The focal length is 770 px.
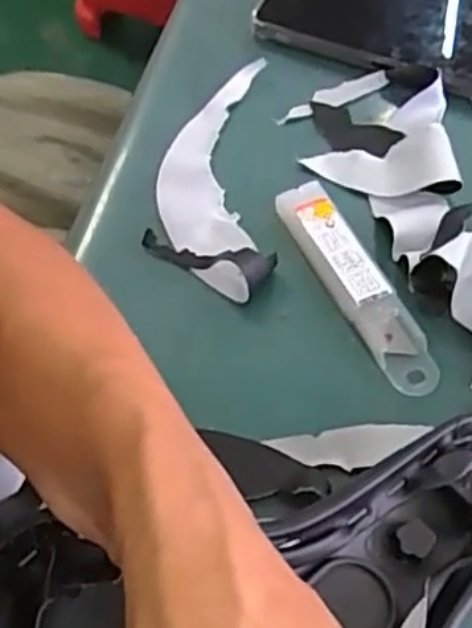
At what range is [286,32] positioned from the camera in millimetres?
482

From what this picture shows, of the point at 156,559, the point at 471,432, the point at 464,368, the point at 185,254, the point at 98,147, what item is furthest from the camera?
the point at 98,147

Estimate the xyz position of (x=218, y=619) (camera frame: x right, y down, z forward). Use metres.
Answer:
(-0.004, 0.073, 0.182)

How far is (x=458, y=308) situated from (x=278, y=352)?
0.284 feet

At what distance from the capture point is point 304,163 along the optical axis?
43.1cm

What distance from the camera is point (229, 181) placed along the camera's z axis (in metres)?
0.43

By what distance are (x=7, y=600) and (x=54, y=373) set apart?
75 mm

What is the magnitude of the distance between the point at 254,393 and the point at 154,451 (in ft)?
0.53

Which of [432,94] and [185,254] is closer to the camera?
[185,254]

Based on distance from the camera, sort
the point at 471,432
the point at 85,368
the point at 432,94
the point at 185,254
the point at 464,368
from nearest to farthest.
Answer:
the point at 85,368
the point at 471,432
the point at 464,368
the point at 185,254
the point at 432,94

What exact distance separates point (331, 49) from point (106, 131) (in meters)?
0.58

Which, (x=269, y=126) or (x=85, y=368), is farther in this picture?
(x=269, y=126)

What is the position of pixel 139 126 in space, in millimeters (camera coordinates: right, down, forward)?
(-58, -112, 464)

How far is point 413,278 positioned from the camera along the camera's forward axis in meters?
0.37

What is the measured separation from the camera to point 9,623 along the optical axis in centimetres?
24.1

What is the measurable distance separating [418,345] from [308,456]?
0.07 m

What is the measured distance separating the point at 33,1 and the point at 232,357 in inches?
59.49

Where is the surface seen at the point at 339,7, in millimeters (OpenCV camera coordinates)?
(66, -195, 501)

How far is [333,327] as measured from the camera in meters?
0.37

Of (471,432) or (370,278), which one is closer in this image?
(471,432)

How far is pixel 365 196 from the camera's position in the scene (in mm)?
420

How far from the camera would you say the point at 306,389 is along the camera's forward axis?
369mm

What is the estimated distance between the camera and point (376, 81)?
467 millimetres
